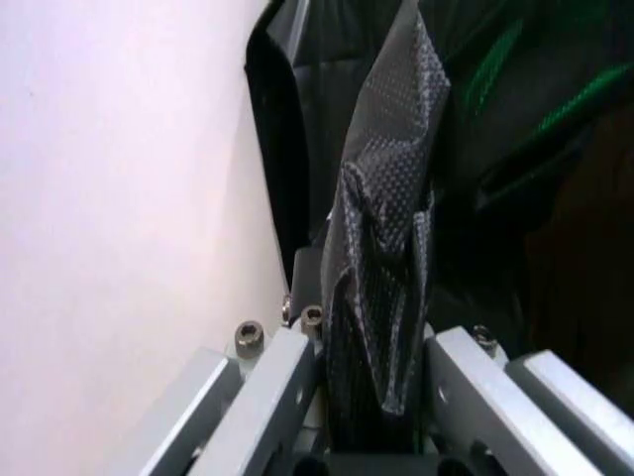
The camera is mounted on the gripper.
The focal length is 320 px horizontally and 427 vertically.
Input: closest to cam between pixel (232,85) and pixel (387,372)? Answer in JSON.
Output: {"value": "pixel (387,372)"}
Input: In this image, is pixel (215,36) over 57 cm away from the camera? Answer in JSON.
Output: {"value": false}
Input: From pixel (269,215), how far is pixel (75,165) (cm)? Answer in JSON.
Output: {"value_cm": 18.2}
